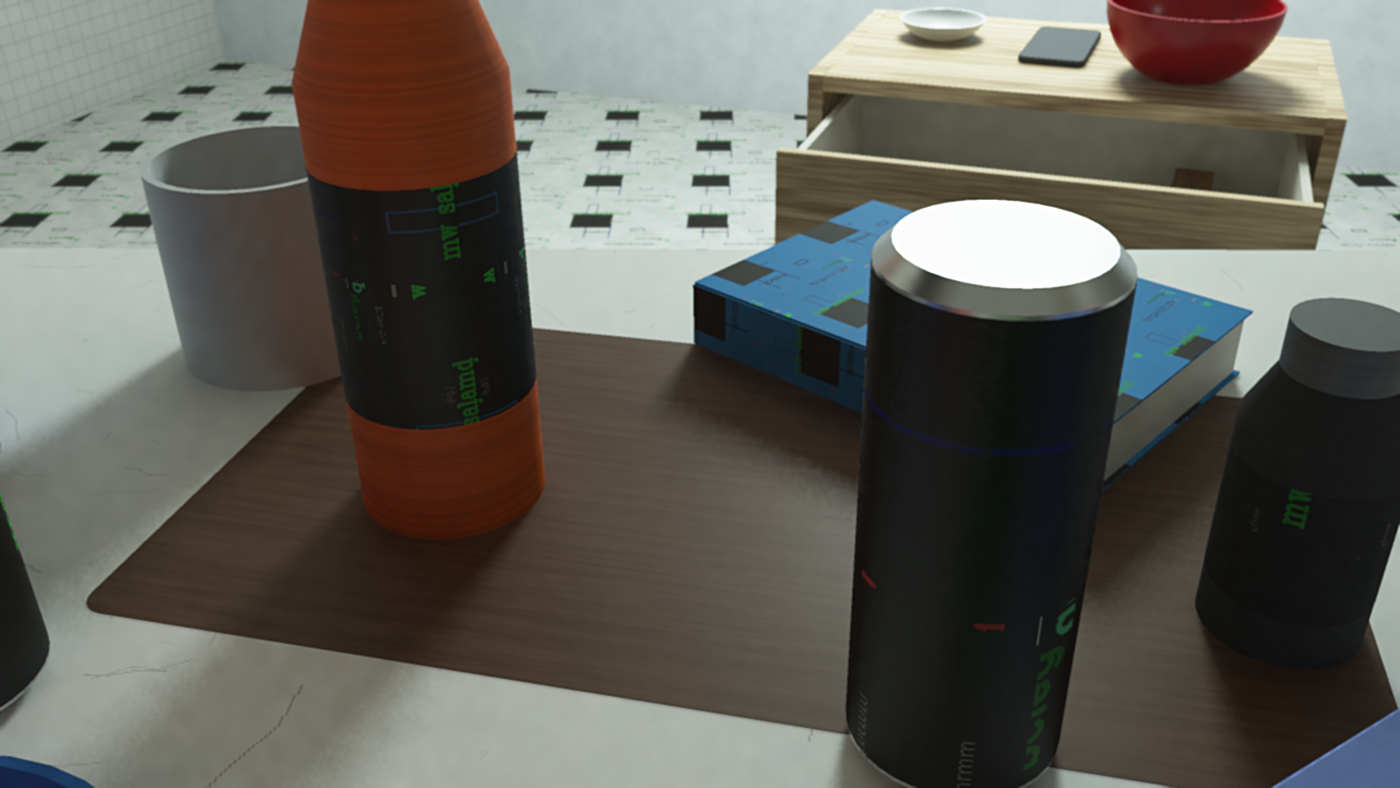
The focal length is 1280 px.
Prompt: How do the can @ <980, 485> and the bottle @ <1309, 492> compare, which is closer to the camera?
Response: The can

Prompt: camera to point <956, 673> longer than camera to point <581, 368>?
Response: Nope

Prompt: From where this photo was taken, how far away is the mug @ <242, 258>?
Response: 45.8 centimetres

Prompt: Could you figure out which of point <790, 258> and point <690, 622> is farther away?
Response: Point <790, 258>

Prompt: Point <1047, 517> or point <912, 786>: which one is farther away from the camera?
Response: Point <912, 786>

